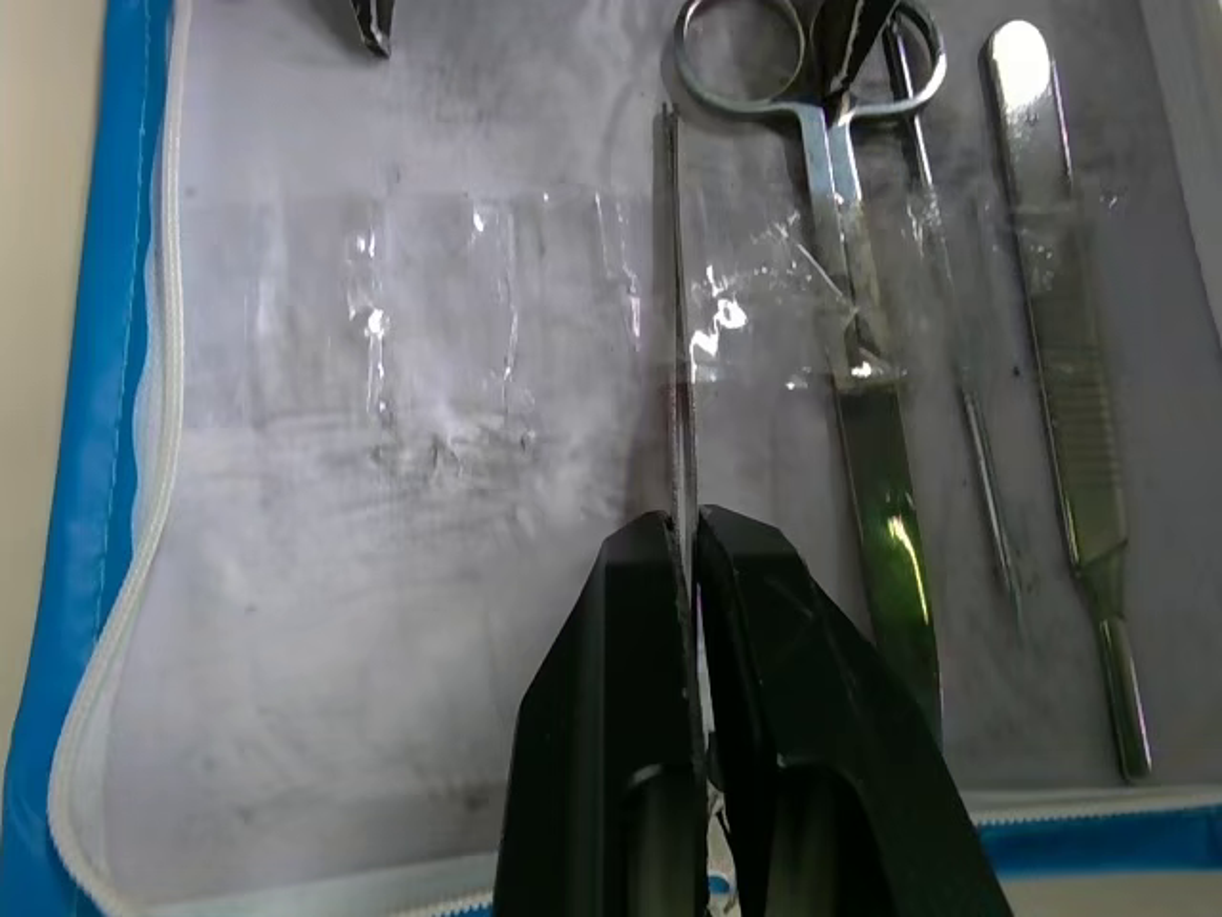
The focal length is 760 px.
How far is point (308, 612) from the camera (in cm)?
10.6
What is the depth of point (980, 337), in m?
0.121
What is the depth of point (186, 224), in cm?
11.8
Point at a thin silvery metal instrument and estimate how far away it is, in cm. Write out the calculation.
Position in the image: (1062, 314)
Edges: (1042, 406), (1108, 395)
Apparent span = √((1108 − 1042)² + (406 − 395)²) = 67 px
Real span ≈ 1.1 cm
Distance from the camera = focal length × real span ÷ apparent span = 760 × 1.1 ÷ 67 = 12.5 cm
